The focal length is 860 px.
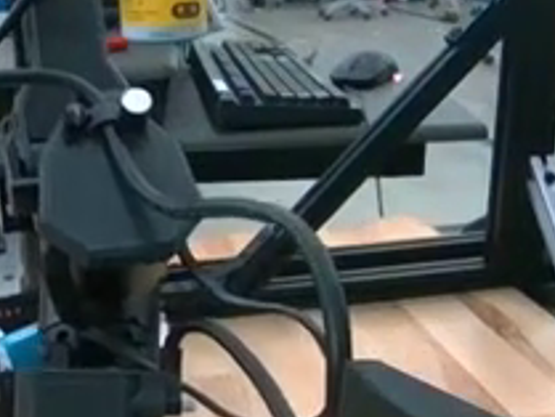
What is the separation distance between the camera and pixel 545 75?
67.9 centimetres

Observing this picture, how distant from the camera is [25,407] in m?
0.298

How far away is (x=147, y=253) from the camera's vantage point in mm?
311

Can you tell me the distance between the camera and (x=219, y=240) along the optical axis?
807 millimetres

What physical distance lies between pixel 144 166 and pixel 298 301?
0.372 metres

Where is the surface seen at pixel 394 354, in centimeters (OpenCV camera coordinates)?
(7.7, 10.1, 62.0)

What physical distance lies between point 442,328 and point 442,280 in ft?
0.215

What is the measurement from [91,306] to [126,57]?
2.227 ft

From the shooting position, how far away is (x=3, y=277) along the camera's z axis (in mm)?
626

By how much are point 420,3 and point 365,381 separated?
16.375 feet

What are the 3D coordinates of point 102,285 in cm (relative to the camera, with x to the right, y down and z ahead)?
(-7.1, 3.1, 34.0)

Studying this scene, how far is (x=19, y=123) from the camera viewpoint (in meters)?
0.405

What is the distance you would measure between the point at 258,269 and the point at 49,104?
297 millimetres

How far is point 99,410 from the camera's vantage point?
29.7 centimetres

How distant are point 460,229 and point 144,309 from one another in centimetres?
49.6

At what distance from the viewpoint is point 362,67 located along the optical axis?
3.802ft

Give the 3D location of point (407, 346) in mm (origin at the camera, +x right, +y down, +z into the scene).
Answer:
(87, 97, 629)

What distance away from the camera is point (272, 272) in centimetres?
67.1
